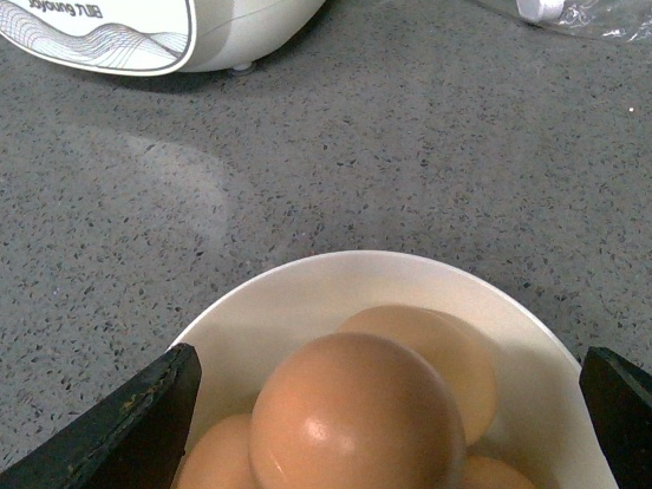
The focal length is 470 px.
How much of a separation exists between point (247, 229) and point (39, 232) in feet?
0.330

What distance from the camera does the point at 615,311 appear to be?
0.173m

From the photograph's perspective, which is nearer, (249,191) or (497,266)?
(497,266)

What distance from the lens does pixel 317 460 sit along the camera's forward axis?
0.075 m

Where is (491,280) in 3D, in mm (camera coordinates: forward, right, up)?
(187, 67, -15)

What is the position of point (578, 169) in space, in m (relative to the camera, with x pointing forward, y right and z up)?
(0.219, 0.120, 0.036)

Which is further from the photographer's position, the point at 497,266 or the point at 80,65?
the point at 80,65

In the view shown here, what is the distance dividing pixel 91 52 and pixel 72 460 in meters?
0.247

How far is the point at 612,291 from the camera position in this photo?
179mm

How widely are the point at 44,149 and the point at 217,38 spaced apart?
11.5 centimetres

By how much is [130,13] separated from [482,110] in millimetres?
182

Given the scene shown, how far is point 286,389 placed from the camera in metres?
0.080

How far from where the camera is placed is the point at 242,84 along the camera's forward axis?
283mm

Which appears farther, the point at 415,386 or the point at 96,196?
the point at 96,196

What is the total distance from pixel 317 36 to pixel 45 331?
0.234m

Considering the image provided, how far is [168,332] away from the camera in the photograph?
18.6cm

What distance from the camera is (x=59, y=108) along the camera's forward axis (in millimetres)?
285

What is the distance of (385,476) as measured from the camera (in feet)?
0.242

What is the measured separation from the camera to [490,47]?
0.940 feet

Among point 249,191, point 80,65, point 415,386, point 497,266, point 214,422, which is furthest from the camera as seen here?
point 80,65

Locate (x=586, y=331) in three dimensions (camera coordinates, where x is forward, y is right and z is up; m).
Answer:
(0.170, 0.097, -0.032)

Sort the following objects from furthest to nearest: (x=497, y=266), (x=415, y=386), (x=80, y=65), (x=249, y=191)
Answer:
(x=80, y=65) > (x=249, y=191) > (x=497, y=266) > (x=415, y=386)

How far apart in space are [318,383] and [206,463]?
0.190ft
